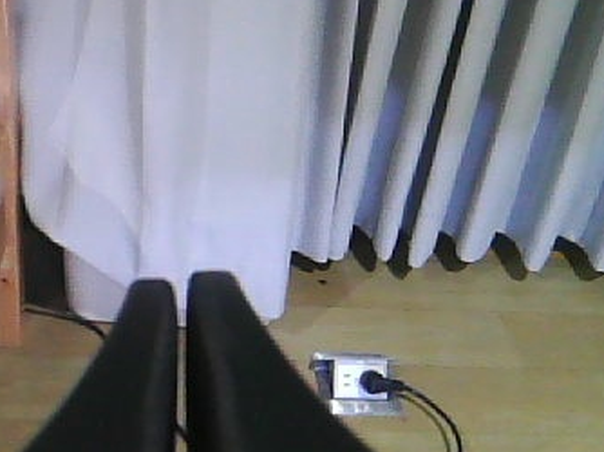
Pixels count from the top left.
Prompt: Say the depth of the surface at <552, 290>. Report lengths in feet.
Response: I'd say 5.5 feet.

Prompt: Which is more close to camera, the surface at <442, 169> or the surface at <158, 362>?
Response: It's the surface at <158, 362>.

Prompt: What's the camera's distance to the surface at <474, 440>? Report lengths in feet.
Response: Depth: 4.5 feet.

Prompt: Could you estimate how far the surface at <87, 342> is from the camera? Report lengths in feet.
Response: About 4.6 feet from the camera.

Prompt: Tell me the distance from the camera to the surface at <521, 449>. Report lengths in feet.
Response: I'd say 4.5 feet.

